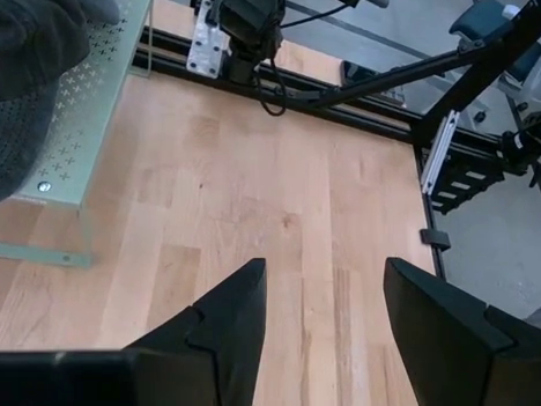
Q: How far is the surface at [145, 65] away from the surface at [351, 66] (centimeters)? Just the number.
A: 39.7
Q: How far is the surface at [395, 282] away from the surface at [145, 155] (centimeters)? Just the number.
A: 49.0
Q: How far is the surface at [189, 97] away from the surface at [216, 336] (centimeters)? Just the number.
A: 58.6
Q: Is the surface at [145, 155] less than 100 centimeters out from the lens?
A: yep
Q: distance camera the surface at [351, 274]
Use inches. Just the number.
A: 21.4
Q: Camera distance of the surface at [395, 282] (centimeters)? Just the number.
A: 9.4
